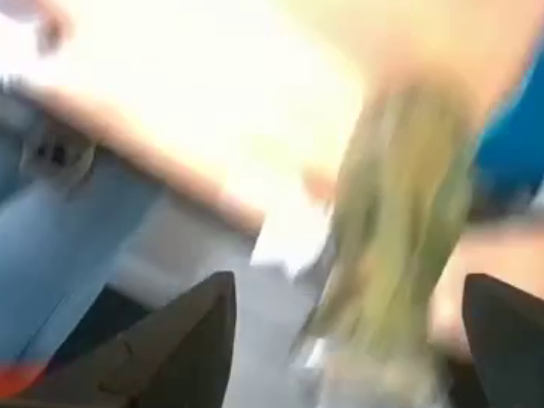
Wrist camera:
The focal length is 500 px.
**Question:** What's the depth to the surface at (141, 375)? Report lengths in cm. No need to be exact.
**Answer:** about 6cm

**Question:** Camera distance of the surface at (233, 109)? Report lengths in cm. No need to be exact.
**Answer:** about 38cm

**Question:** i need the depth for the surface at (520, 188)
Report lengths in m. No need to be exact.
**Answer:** about 0.34m

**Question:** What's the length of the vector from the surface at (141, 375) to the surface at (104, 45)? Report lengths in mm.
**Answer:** about 361mm

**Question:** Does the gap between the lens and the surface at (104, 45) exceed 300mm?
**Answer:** yes

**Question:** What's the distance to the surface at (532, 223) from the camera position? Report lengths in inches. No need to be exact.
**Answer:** about 14in

